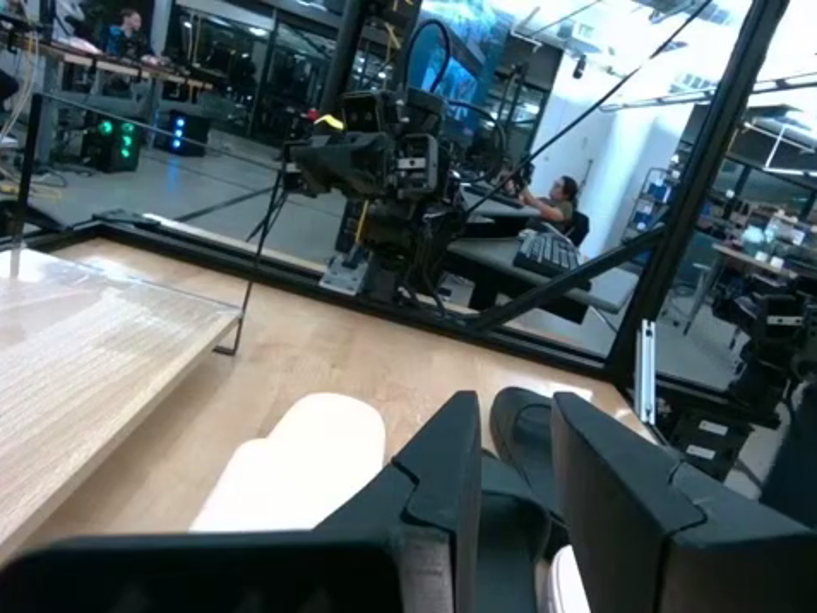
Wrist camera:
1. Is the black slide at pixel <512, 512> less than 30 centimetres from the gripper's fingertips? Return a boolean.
True
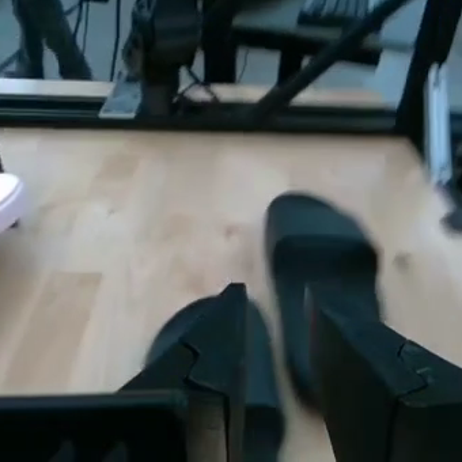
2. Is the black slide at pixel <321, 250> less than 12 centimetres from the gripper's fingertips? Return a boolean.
False
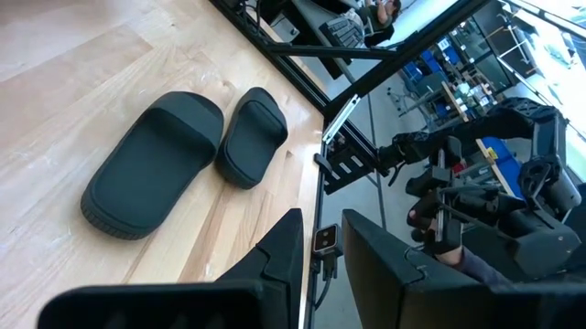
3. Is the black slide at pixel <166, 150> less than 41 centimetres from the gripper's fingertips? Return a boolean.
True
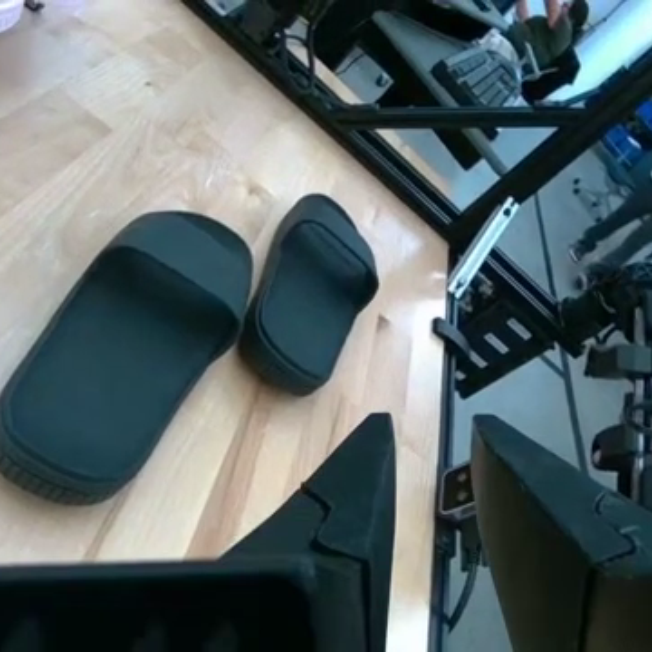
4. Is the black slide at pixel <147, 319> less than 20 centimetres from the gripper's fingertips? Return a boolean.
False
